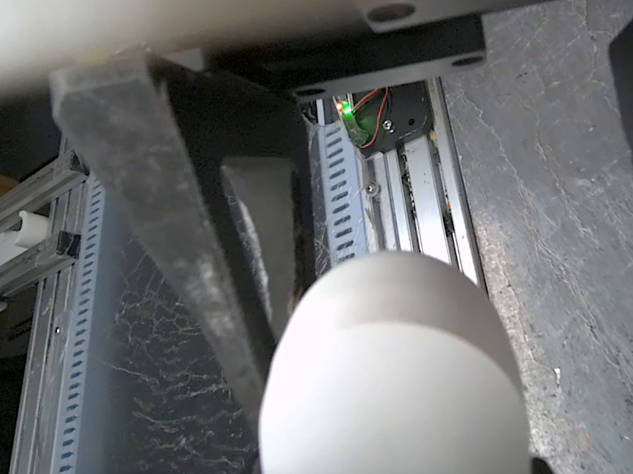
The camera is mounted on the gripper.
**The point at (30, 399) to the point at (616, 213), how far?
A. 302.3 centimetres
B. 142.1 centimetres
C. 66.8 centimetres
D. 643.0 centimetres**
C.

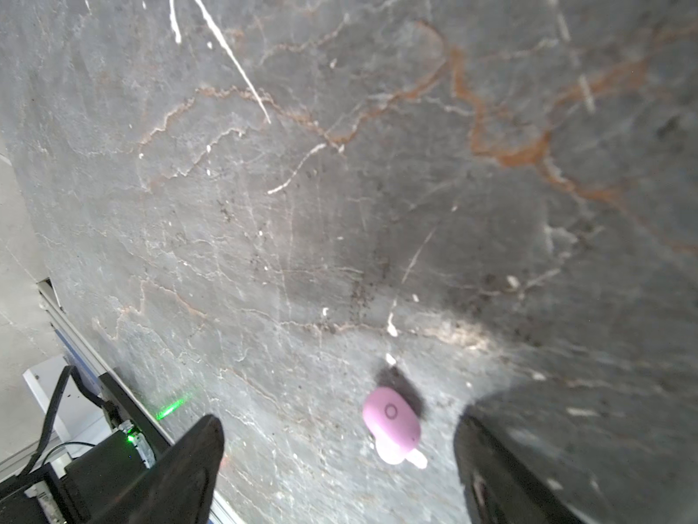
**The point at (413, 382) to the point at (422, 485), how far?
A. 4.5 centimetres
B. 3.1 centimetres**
A.

